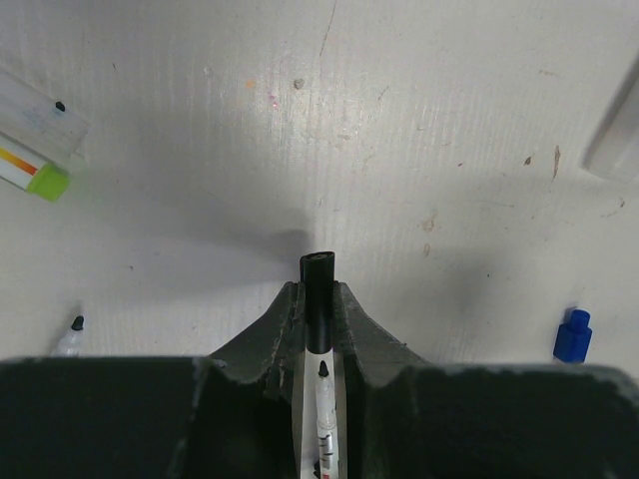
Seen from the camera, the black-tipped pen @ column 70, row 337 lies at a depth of 141mm.
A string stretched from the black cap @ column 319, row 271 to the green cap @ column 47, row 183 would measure 91mm.
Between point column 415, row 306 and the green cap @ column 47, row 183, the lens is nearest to the green cap @ column 47, row 183.
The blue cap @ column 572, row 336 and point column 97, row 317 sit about 241mm from each other.
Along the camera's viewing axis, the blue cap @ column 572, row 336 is 221mm out.
